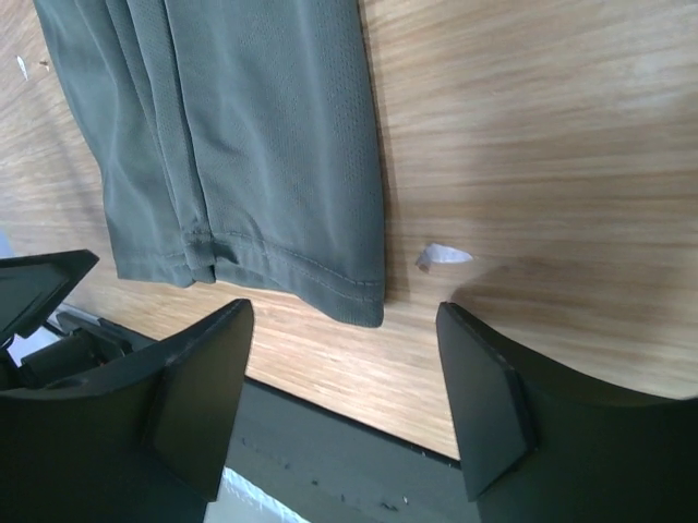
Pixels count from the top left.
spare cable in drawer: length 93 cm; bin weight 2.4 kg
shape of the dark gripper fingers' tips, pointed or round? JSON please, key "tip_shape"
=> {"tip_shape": "pointed"}
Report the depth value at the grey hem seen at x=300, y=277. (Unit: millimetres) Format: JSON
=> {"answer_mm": 182}
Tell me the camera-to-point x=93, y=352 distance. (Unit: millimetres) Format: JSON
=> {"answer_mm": 442}
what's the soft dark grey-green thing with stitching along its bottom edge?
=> a piece of fabric, maybe a garment
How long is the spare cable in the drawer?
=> The spare cable is 93 cm long.
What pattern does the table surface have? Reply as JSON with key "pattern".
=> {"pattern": "wood grain"}
